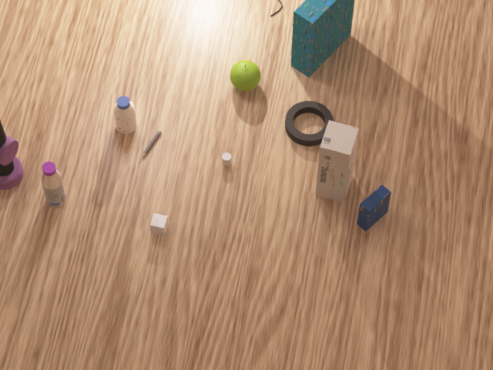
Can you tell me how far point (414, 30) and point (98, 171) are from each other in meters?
0.859

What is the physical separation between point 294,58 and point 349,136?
0.382 m

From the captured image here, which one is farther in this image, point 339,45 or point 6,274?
point 339,45

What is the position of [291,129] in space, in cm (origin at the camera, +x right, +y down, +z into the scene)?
(10.5, -13.0, 322.5)

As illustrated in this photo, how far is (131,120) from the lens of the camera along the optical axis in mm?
3206

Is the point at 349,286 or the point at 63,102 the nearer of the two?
the point at 349,286

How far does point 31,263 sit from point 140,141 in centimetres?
39.6

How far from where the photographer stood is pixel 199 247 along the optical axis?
3089mm

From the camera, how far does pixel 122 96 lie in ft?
10.424

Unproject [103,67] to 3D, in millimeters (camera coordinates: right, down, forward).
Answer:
(-346, -284, 3342)

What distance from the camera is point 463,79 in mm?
3330

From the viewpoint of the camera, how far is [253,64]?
10.736 feet

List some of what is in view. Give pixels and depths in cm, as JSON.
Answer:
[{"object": "cube", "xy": [159, 223], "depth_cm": 308.3}]

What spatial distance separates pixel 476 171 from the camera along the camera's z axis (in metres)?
3.196

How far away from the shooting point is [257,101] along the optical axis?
329.4cm

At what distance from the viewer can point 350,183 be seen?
10.407 feet

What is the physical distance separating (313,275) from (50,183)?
2.015ft
